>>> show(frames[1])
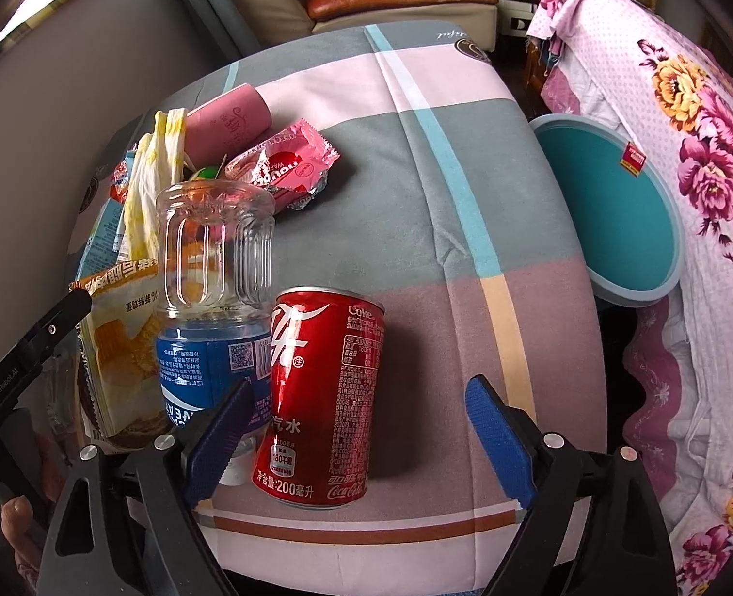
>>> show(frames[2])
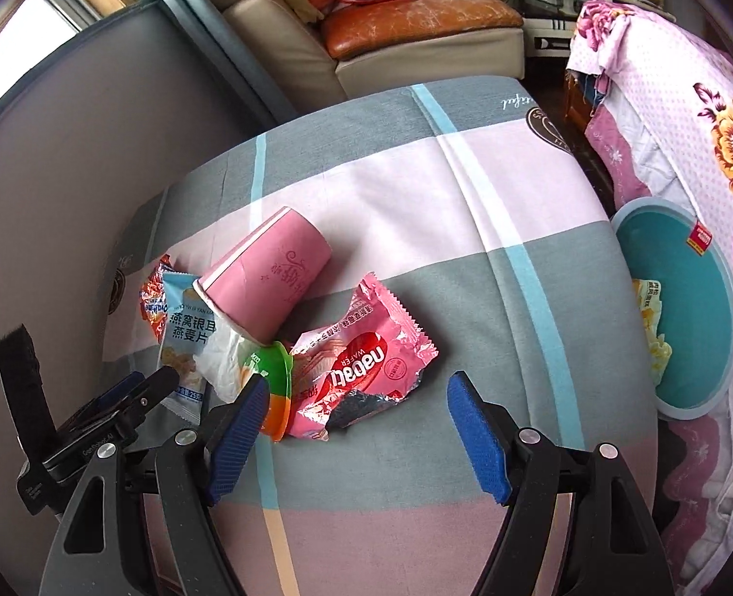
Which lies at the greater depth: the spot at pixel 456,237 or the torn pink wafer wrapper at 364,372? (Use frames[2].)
the spot at pixel 456,237
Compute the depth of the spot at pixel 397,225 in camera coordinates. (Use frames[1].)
roughly 0.184 m
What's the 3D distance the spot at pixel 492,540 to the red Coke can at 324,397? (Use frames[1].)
roughly 0.134 m
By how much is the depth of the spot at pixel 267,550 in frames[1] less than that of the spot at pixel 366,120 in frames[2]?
0.152 m
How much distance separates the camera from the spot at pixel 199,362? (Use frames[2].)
roughly 0.213 m
